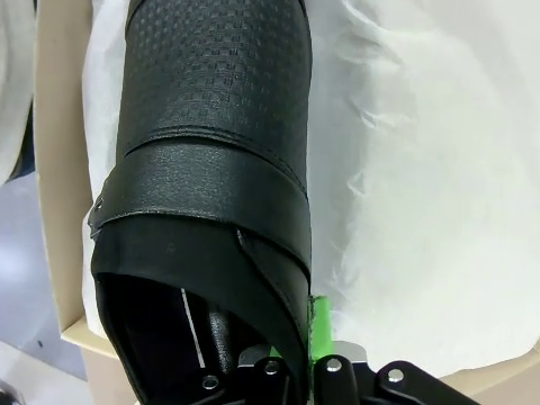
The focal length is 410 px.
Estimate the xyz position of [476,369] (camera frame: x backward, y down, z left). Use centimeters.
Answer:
(-28.6, 13.8, -16.9)

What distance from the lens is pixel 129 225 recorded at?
0.097 m

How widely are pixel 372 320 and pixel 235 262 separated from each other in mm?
159

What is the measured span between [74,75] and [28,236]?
1.744m

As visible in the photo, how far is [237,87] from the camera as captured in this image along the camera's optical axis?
0.369 feet

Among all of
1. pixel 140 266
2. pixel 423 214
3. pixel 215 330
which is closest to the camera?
pixel 140 266

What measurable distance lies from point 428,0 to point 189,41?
0.418 ft

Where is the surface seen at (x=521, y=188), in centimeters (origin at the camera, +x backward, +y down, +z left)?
(-23.9, -0.9, -17.0)

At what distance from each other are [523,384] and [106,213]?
1.461ft

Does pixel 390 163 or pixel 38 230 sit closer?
pixel 390 163

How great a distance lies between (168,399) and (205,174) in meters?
0.058

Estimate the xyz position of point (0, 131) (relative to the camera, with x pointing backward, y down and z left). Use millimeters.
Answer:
(-415, -85, 328)

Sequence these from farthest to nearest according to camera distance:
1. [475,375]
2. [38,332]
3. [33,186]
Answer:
[38,332], [33,186], [475,375]

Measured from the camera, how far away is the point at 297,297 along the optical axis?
108mm

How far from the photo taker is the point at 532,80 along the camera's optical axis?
209mm

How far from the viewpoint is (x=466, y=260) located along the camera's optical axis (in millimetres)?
246

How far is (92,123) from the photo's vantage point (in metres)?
0.248

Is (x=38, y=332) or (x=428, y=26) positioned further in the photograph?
(x=38, y=332)

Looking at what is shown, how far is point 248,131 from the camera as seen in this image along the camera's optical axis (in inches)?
4.38

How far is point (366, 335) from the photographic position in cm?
23.1

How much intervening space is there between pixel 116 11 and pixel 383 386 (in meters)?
0.249

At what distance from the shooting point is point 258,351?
110mm

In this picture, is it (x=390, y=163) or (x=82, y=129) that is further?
(x=82, y=129)
